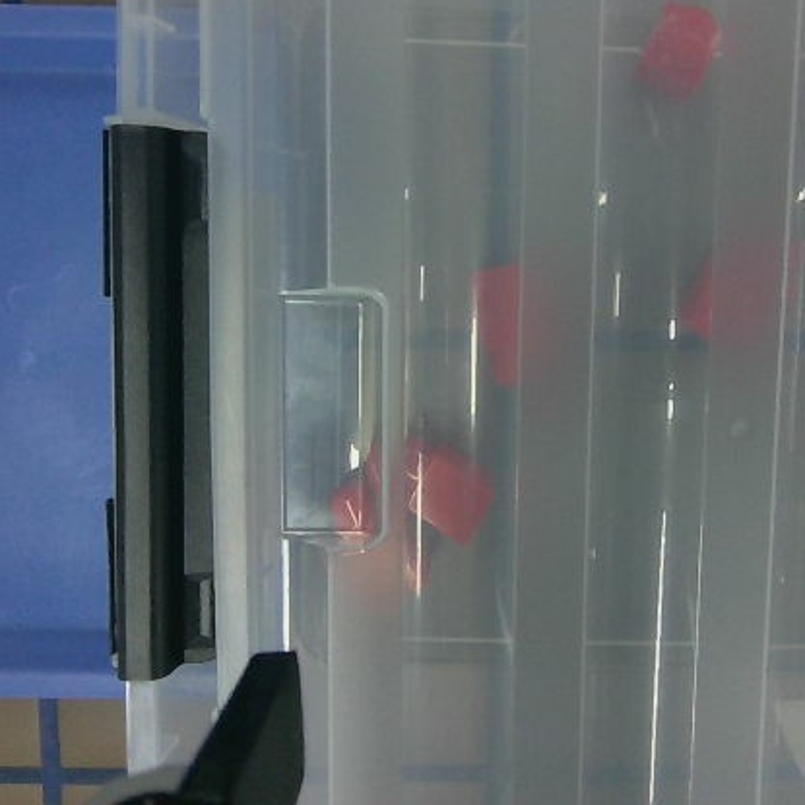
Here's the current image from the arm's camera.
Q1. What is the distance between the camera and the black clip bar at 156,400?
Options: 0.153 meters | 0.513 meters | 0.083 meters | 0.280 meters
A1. 0.280 meters

